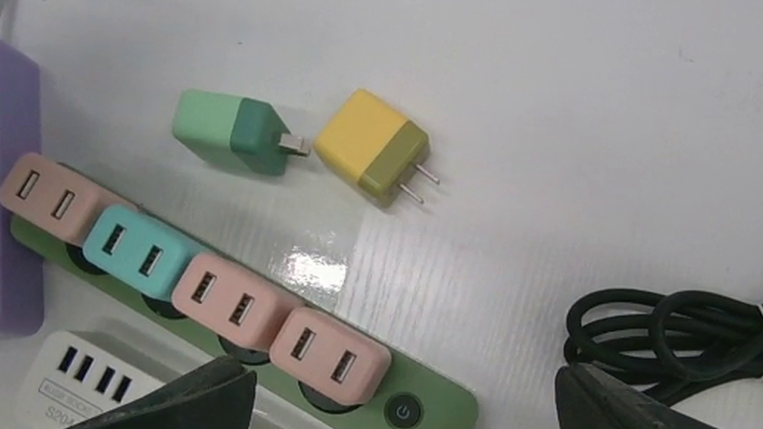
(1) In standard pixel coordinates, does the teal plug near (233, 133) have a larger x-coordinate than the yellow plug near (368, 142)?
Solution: No
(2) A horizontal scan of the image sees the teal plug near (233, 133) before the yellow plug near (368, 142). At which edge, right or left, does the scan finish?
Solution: Right
